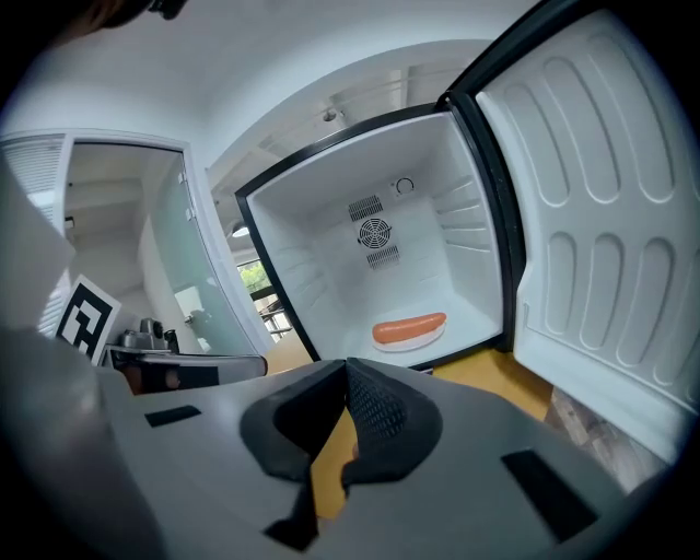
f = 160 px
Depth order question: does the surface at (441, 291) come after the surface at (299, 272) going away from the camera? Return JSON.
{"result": true}
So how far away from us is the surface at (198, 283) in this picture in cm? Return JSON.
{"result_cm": 100.9}
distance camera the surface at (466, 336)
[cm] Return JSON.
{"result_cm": 28.0}
